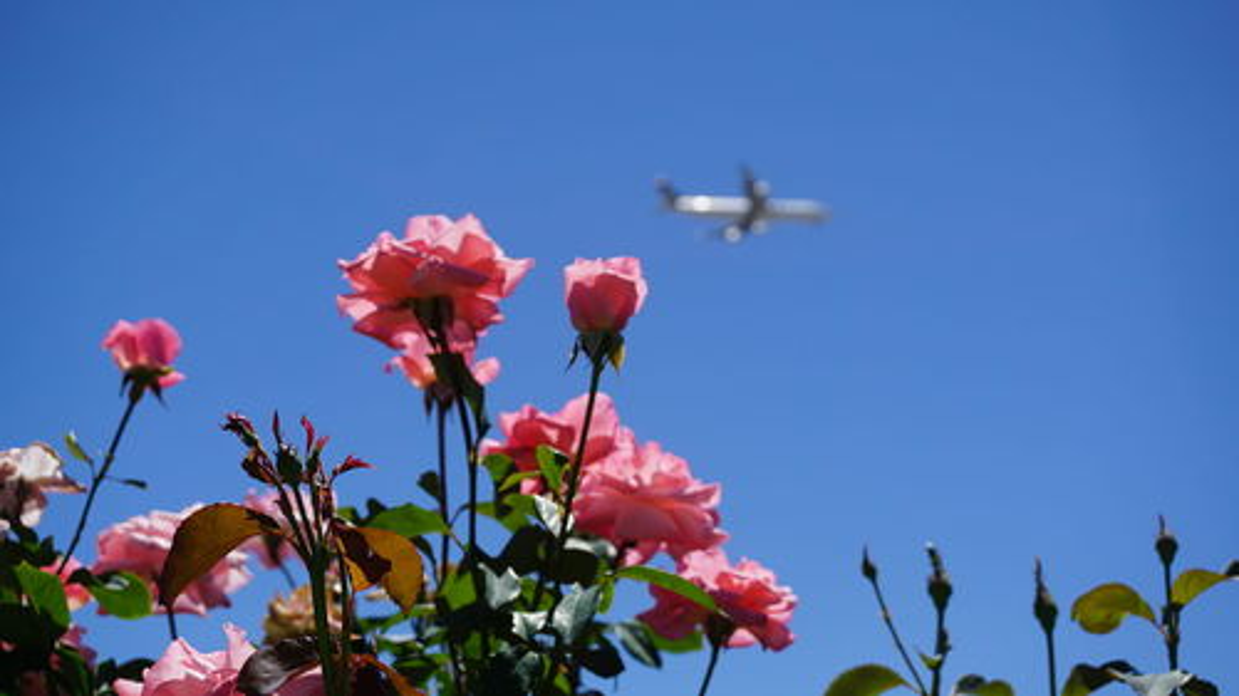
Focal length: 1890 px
Out of the unopened flower bud at x=1044, y=603 and the pink rose at x=429, y=278, which has the greater longest dimension?
the pink rose

In this image, is the unopened flower bud at x=1044, y=603 narrower than 20 millimetres? Write 1 for yes and 0 for no.
1

What's the z-distance of the pink rose at x=429, y=278 from the camera?
about 1048 millimetres

